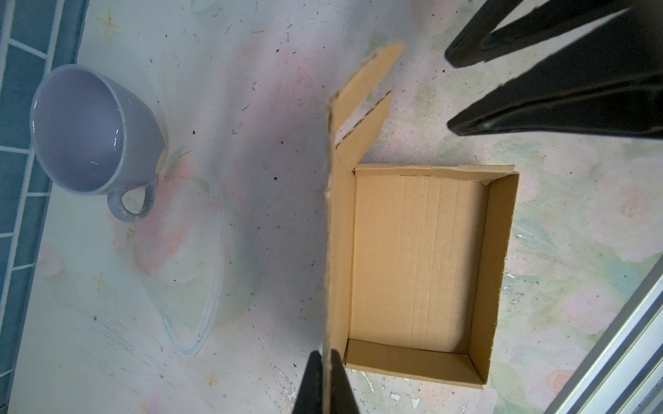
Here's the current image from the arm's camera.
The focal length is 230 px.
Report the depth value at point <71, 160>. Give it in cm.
It's 26.9 centimeters away.
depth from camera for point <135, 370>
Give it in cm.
Depth: 36.4 centimeters.
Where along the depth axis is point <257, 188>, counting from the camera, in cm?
It's 29.3 centimeters away.
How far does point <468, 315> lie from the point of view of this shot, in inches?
Roughly 10.3 inches.
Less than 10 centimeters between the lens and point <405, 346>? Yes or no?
no
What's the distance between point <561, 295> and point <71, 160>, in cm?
I'd say 56.5 centimeters.
